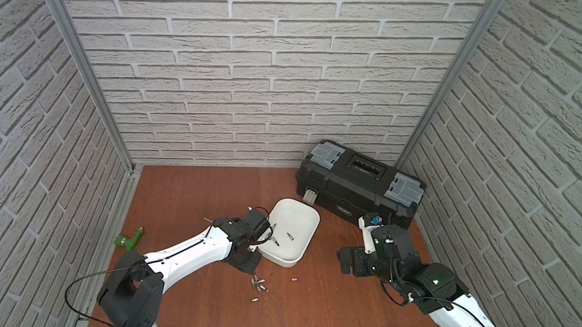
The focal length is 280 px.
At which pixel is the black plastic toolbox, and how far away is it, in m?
(393, 197), 0.901 m
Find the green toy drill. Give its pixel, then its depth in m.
(131, 245), 0.972 m
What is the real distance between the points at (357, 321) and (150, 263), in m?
0.662
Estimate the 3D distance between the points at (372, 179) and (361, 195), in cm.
8.3
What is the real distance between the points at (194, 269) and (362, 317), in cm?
58.2
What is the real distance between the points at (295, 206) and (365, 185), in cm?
24.9
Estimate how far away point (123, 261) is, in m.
0.465
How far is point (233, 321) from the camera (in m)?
0.829
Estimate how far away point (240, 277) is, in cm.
91.3
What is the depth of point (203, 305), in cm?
86.1
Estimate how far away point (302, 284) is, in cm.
90.3
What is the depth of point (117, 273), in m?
0.468
